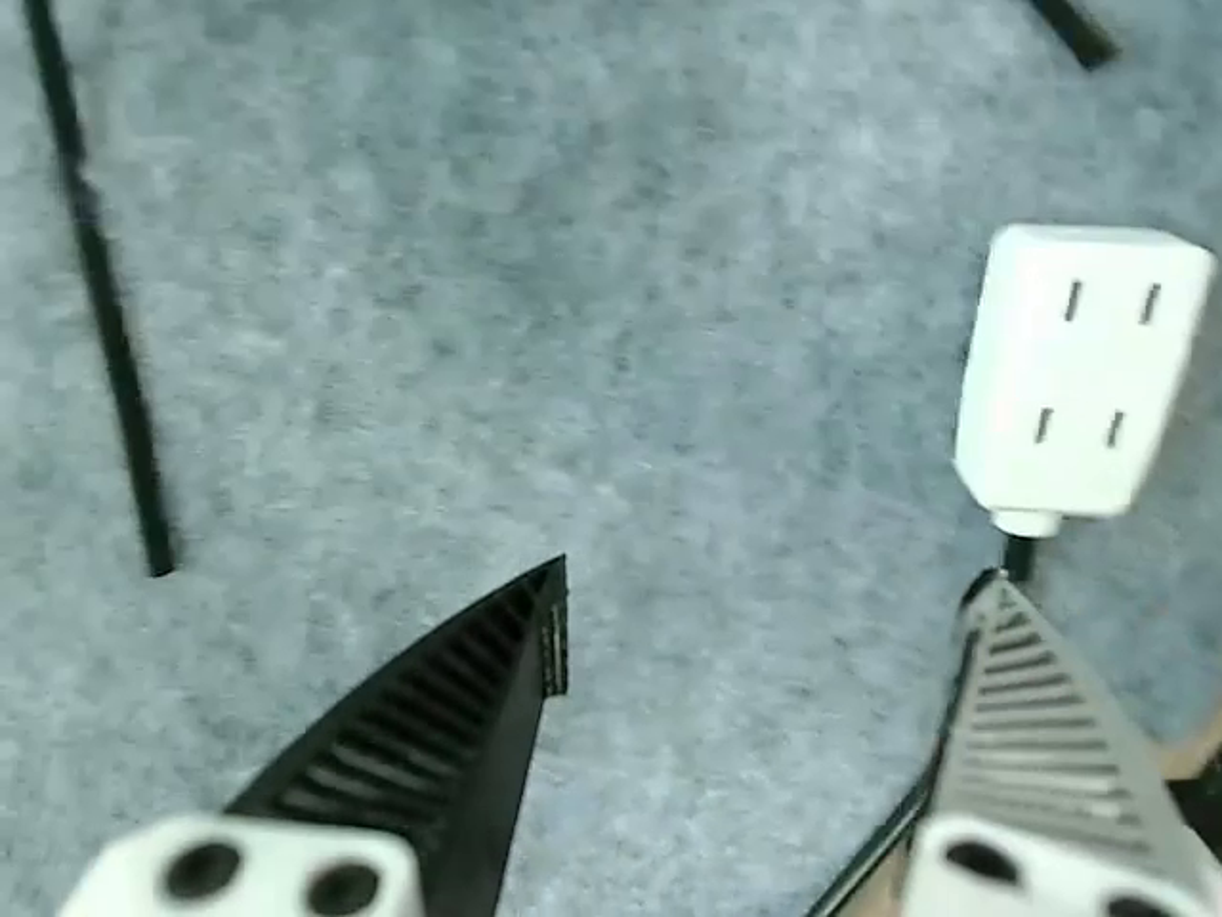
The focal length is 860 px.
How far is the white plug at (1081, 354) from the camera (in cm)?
15.1
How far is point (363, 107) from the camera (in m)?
0.154
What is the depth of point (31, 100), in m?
0.157
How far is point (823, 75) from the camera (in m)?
0.146
